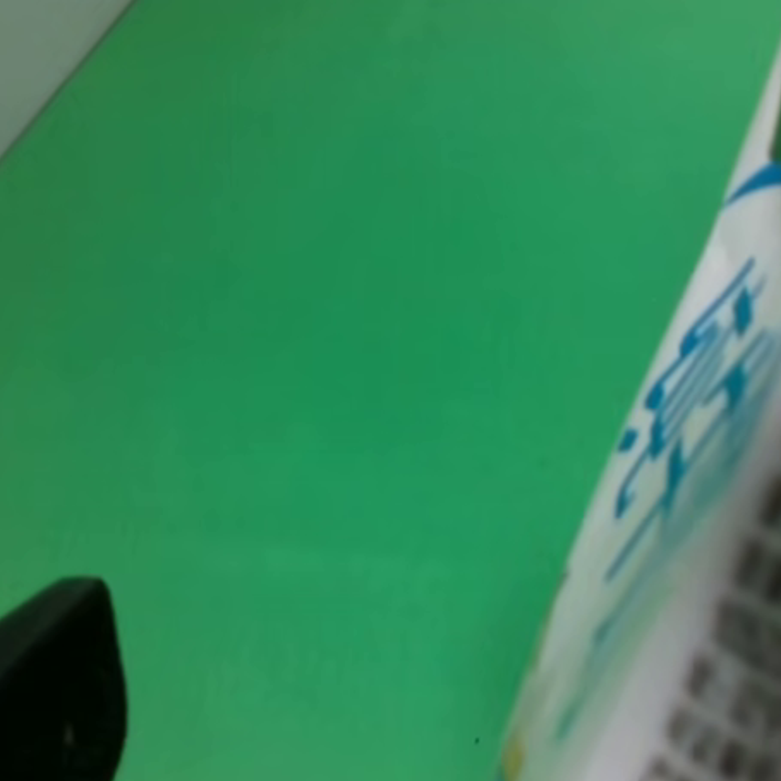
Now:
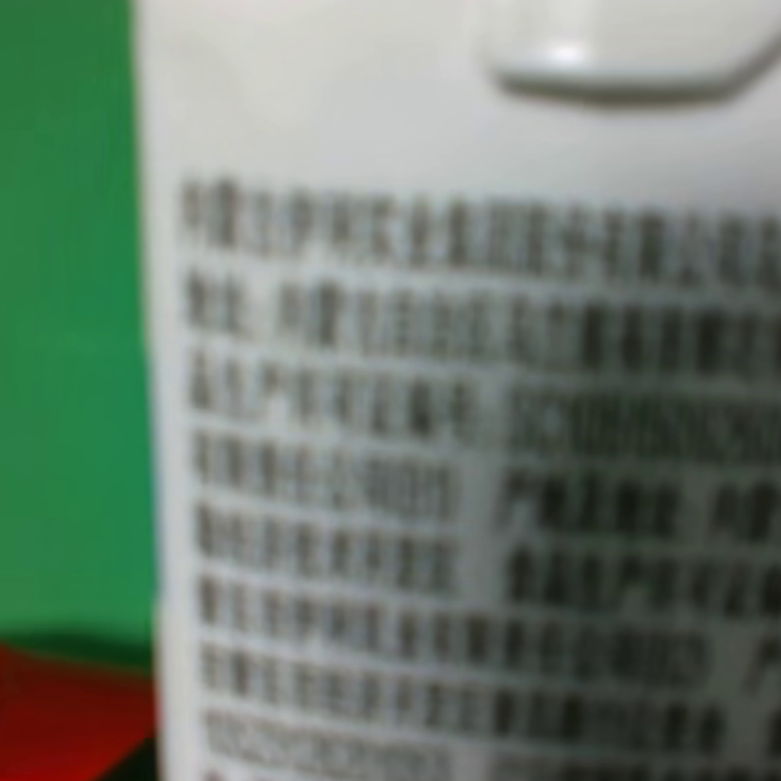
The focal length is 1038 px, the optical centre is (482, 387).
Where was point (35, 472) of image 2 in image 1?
[212, 684]
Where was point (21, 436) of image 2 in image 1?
[199, 650]
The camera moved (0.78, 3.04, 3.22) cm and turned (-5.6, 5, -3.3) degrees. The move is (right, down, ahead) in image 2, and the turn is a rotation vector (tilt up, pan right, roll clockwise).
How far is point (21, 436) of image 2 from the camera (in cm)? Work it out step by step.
In image 1: (199, 650)
Lens distortion: small
Without the rotation = (199, 650) rotated by (5.6, -5, 3.3) degrees = (93, 531)
Parallax in y = 531 − 436 = 95 px
Pixels from centre = 531 − 387 = 144 px
Depth = (focal length × move down − pixels from centre × move ahead) ÷ parallax = (1038 × 3.04 − 144 × 3.22) ÷ 95 = (3155.52 − 463.68) ÷ 95 = 2691.84 ÷ 95 = 28.3 cm
